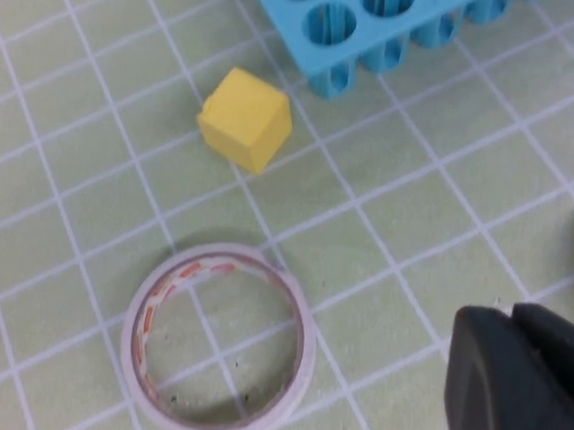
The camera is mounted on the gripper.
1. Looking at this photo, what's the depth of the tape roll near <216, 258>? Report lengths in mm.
Maybe 348 millimetres.
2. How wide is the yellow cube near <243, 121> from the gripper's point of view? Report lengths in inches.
Around 1.9 inches, I'd say.
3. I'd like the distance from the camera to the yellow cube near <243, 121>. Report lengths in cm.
The depth is 35.7 centimetres.
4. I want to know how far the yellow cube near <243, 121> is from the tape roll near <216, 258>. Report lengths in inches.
Around 2.8 inches, point to point.
